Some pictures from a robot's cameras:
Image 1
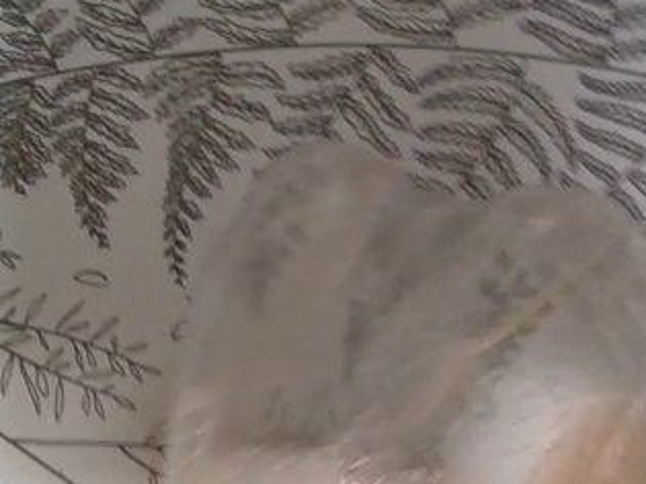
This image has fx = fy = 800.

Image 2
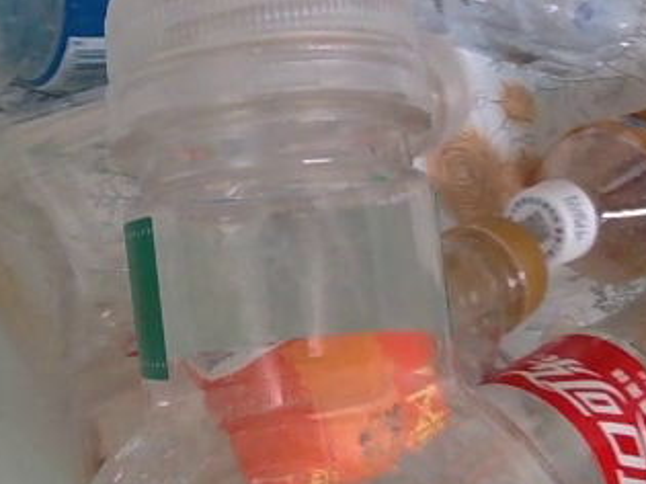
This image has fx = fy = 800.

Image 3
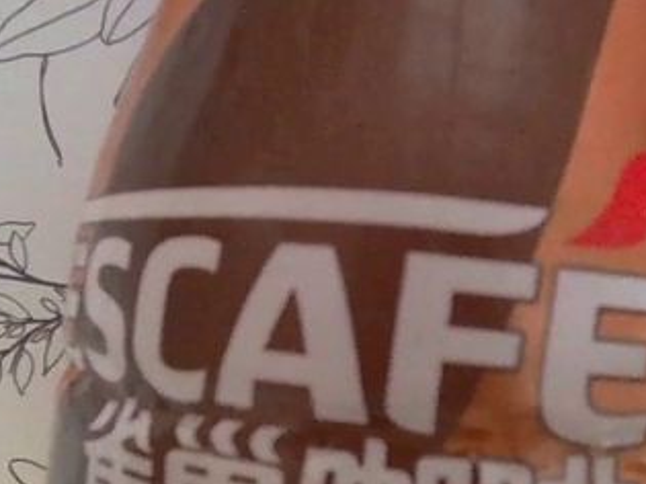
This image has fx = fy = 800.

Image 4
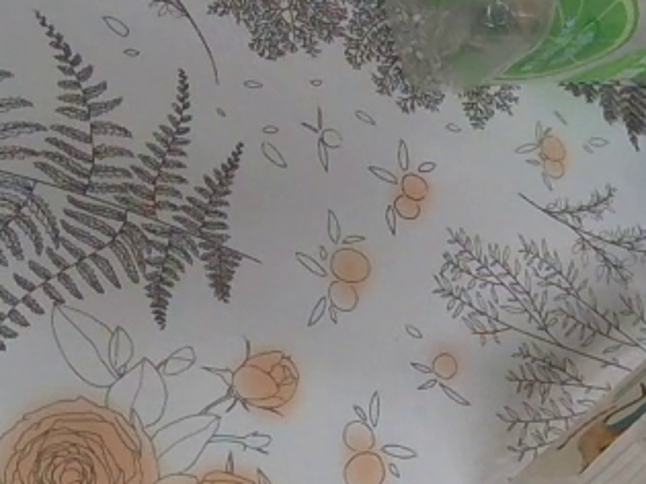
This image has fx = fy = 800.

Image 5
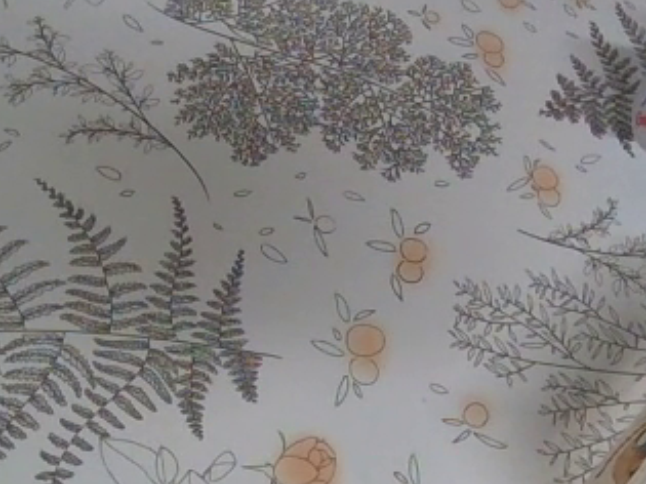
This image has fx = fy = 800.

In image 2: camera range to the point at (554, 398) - 23.7 cm
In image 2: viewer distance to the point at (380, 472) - 8.0 cm
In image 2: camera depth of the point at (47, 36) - 18.8 cm
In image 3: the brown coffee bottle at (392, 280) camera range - 4.9 cm
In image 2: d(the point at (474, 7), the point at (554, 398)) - 15.7 cm
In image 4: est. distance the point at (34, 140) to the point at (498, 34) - 13.4 cm
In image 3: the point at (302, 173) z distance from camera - 5.0 cm
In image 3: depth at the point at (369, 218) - 4.9 cm
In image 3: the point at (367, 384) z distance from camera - 4.8 cm
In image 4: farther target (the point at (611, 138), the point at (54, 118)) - the point at (611, 138)
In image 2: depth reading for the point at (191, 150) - 8.5 cm
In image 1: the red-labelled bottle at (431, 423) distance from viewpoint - 12.0 cm
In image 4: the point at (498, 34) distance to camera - 23.0 cm
